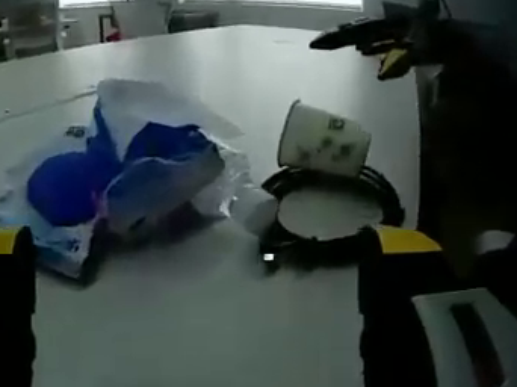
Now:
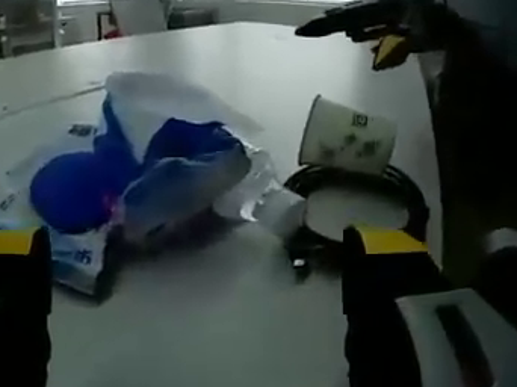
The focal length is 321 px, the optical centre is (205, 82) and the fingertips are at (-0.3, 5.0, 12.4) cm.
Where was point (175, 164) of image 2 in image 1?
[152, 164]
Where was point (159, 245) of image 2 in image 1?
[141, 237]
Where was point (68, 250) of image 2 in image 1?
[59, 240]
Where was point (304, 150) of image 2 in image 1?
[282, 152]
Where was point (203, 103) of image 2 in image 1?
[183, 108]
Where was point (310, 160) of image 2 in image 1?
[289, 162]
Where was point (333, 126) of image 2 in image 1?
[309, 129]
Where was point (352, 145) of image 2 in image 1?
[329, 148]
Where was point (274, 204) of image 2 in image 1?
[245, 201]
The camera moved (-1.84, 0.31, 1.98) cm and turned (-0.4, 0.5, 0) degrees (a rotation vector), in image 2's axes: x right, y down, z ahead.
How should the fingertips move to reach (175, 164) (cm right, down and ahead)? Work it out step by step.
Same point in image 1: (152, 164)
Lens distortion: small
Without the rotation = (152, 164) rotated by (0.4, -0.5, 0) degrees = (149, 162)
Disparity in x = 149 − 175 = -26 px
Pixels from centre = 149 − 205 = -56 px
Depth = (focal length × move right − pixels from centre × move ahead) ÷ disparity = (321 × (-1.84) − (-56) × 1.98) ÷ (-26) = (-590.64 − (-110.88)) ÷ (-26) = -479.76 ÷ (-26) = 18.5 cm
Right of the camera ≈ -1.8 cm
Down from the camera ≈ 4.9 cm
Offset = (right, down, depth) − fingertips = (-1.8, 4.9, 18.5) − (-0.3, 5.0, 12.4) = (-1.5, -0.1, 6.1) cm
Between the fingers? no
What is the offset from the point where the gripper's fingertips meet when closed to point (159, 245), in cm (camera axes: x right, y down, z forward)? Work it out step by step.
Same point in image 1: (141, 237)
Lens distortion: too large to triangulate
Depth ≈ 21.0 cm
Right of the camera ≈ -3.3 cm
Down from the camera ≈ 11.8 cm
Offset = (right, down, depth) − fingertips = (-3.3, 11.8, 21.0) − (-0.3, 5.0, 12.4) = (-3.0, 6.8, 8.6) cm
Between the fingers? no
